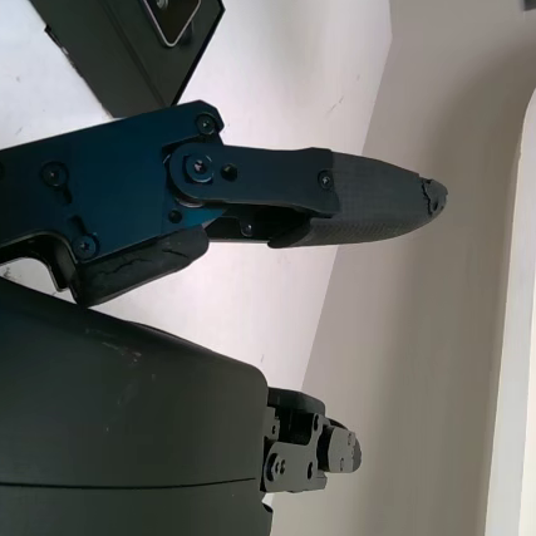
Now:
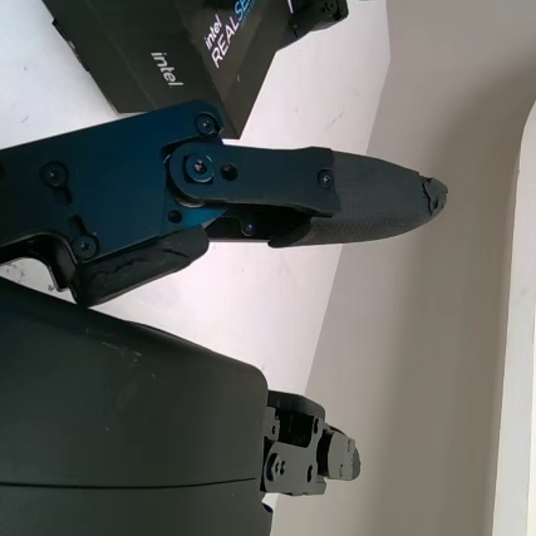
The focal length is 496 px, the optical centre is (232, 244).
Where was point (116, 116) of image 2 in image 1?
[112, 118]
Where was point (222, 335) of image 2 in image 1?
[222, 328]
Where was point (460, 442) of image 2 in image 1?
[456, 424]
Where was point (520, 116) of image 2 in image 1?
[522, 96]
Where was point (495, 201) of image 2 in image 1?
[495, 184]
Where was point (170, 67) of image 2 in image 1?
moved
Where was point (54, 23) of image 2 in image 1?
[47, 29]
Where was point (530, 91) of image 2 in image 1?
[533, 70]
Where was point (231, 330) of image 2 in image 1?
[231, 323]
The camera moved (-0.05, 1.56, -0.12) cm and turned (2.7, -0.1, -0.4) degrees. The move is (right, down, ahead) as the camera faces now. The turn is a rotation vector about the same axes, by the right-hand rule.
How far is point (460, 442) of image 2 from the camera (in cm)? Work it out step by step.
Match in image 1: (456, 424)
Lens distortion: small
Corrected for the turn = (456, 424) rotated by (-2.7, 0.1, 0.4) degrees = (460, 453)
Disparity in y = 453 - 442 = 11 px
Pixels from centre = 453 - 244 = 209 px
Depth = (focal length * move down - pixels from centre * move ahead) / disparity = (496 * 1.56 - 209 * (-0.12)) / 11 = (773.76 - (-25.08)) / 11 = 798.84 / 11 = 72.6 cm
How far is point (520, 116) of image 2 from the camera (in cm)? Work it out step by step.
Match in image 1: (522, 96)
Lens distortion: small
Corrected for the turn = (522, 96) rotated by (-2.7, 0.1, 0.4) degrees = (520, 123)
Disparity in y = 123 - 116 = 7 px, too small to triangulate
Estimated depth: about 98.2 cm
